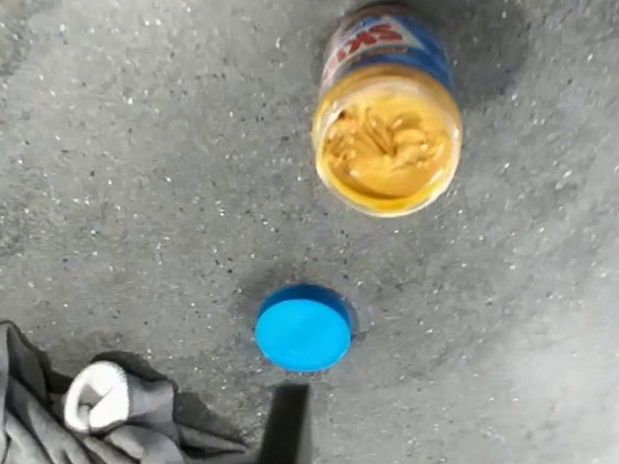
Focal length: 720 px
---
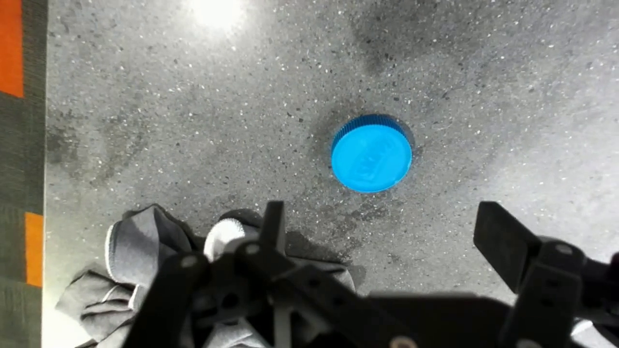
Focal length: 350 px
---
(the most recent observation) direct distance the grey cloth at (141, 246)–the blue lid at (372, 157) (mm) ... 240
